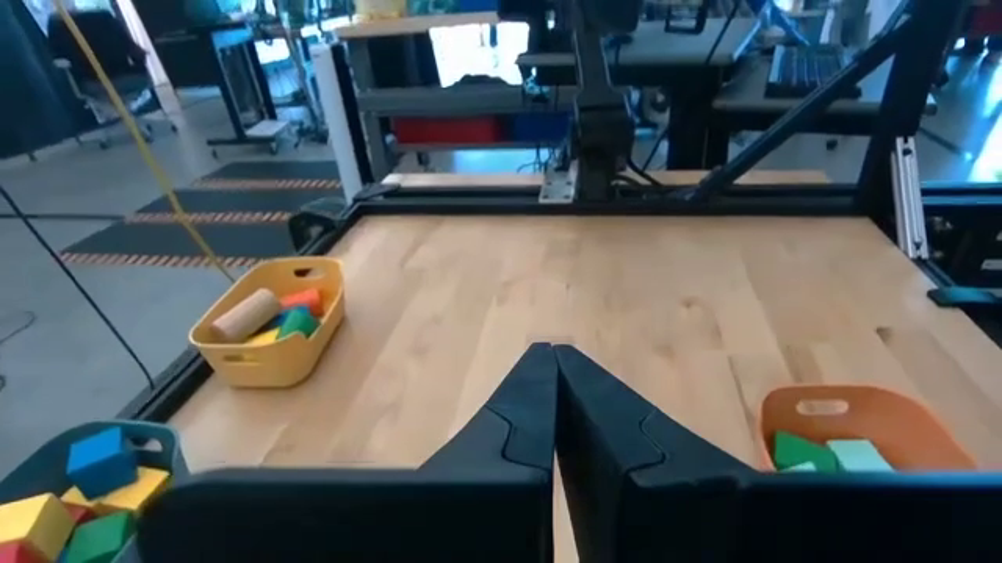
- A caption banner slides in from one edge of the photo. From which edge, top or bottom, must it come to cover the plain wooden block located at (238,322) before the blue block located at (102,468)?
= top
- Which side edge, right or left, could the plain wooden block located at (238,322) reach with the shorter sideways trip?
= left
